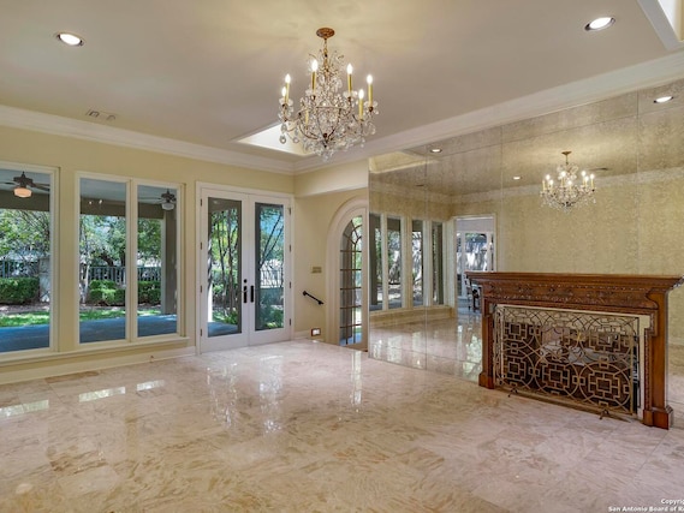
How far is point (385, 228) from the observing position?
585 centimetres

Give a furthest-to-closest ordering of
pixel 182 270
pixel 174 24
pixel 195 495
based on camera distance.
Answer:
1. pixel 182 270
2. pixel 174 24
3. pixel 195 495

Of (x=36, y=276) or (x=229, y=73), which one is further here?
(x=36, y=276)

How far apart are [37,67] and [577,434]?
534 centimetres

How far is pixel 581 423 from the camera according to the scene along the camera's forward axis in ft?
11.6

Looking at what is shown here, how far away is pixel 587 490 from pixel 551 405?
1517mm

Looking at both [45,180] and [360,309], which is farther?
[360,309]

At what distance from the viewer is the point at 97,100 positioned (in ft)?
13.9

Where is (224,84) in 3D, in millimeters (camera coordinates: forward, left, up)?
(3913, 1108, 1613)

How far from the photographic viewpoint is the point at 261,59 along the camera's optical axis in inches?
135

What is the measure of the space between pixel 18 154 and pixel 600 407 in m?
6.42

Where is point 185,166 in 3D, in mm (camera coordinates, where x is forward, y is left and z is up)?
(5930, 2233, 1287)

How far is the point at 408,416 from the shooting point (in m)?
3.62

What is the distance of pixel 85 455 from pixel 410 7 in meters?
3.72

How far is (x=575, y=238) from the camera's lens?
3954 millimetres

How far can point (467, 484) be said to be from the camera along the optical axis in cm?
254

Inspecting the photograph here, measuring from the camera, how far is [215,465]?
2.73 metres

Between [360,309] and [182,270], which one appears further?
[360,309]

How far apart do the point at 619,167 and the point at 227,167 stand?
4962 mm

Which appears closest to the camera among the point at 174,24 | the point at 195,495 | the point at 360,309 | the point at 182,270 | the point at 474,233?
the point at 195,495

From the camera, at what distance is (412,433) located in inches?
129

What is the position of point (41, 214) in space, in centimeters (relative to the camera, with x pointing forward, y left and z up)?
(480, 351, 49)

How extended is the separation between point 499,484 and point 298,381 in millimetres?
2541
